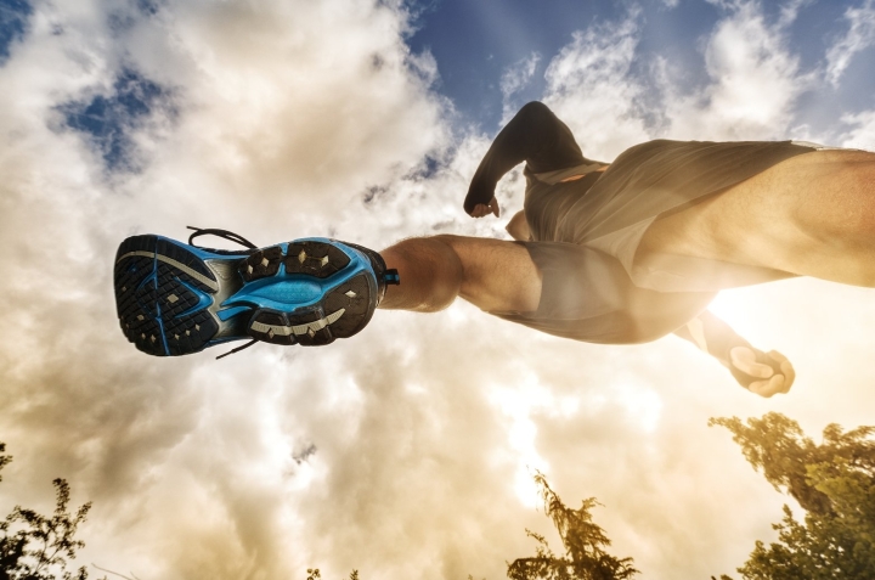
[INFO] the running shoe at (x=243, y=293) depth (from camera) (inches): 16.9
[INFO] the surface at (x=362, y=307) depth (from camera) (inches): 16.5
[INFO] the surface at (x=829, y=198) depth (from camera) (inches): 13.1
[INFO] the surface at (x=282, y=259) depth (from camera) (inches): 16.5
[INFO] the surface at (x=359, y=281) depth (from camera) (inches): 16.4
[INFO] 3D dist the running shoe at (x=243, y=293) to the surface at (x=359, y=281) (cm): 12.2
